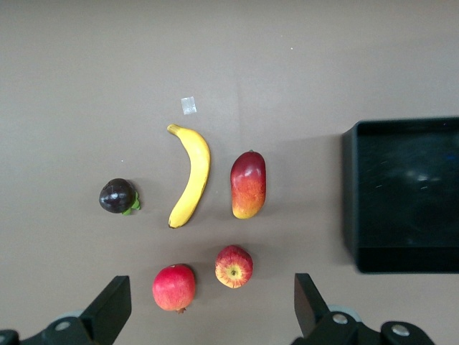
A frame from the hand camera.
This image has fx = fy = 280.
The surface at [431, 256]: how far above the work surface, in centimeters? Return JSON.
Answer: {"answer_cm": 4.0}
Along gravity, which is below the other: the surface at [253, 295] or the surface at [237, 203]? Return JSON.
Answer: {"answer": "surface at [253, 295]"}
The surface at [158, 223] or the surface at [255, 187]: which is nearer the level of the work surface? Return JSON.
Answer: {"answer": "surface at [158, 223]"}
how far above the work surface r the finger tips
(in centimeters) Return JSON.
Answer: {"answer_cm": 36.6}
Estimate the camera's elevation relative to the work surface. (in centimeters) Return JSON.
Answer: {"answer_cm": 52.3}
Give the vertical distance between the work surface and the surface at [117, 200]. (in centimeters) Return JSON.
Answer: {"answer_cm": 5.1}
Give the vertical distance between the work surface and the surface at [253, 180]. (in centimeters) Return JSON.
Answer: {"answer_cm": 5.4}
